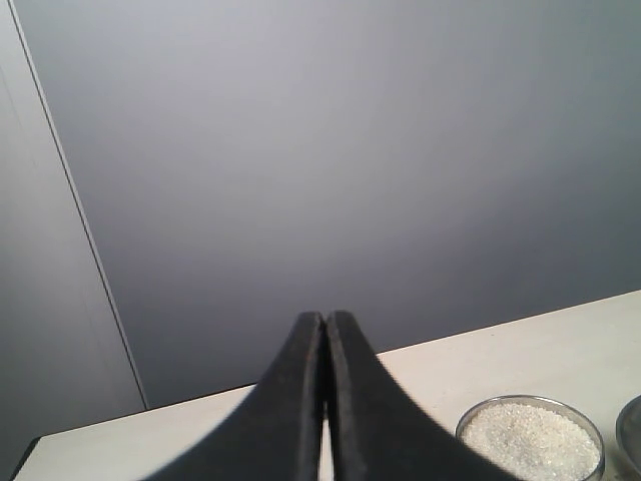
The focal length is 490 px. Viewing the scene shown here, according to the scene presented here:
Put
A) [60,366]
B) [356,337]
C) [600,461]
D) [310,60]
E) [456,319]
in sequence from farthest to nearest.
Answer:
1. [456,319]
2. [60,366]
3. [310,60]
4. [600,461]
5. [356,337]

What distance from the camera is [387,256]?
1.033 meters

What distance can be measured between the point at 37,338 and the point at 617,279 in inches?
49.00

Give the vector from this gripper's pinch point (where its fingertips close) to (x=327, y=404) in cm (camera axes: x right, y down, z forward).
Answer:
(0.0, 0.8, -1.5)

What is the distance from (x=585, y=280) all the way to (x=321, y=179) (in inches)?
25.96

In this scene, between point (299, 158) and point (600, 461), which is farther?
point (299, 158)

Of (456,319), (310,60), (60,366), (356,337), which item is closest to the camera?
(356,337)

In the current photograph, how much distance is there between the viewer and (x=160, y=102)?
2.866 feet

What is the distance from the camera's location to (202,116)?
891 millimetres

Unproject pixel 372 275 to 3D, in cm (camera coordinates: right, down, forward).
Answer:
(11.2, 12.1, 104.2)

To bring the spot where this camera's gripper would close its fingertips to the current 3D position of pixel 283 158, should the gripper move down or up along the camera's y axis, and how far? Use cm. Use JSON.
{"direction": "up", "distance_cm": 14.5}

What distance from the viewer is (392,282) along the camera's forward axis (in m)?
1.054

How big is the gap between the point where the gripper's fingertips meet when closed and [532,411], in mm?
511

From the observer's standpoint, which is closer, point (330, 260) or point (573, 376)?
point (573, 376)

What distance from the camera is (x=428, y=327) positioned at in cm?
110.2

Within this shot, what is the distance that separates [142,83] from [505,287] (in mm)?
852

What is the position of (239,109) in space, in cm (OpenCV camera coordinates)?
(-14.4, -19.7, 89.6)

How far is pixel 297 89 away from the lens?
2.959 feet

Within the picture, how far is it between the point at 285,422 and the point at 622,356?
0.764 metres

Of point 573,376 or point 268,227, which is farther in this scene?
point 268,227

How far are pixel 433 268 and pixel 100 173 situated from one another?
685mm

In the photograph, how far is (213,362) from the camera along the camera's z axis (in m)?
1.050

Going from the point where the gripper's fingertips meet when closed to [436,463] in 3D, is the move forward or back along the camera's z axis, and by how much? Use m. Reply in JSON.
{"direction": "back", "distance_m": 0.059}

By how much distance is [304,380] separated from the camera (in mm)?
85

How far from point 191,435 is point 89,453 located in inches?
6.04

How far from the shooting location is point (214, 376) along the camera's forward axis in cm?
106.1

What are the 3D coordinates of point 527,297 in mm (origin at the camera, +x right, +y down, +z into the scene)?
(469, 178, 1119)
